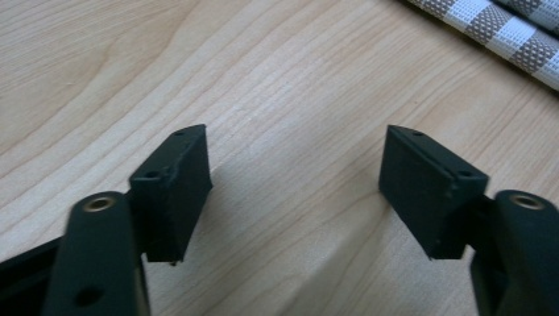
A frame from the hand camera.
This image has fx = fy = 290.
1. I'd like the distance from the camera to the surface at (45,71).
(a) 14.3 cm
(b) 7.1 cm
a
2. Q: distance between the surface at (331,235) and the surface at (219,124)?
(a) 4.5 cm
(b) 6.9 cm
b
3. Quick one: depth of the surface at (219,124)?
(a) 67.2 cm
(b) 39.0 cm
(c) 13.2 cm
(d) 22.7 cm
c
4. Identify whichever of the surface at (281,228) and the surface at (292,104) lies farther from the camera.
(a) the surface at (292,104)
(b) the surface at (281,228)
a
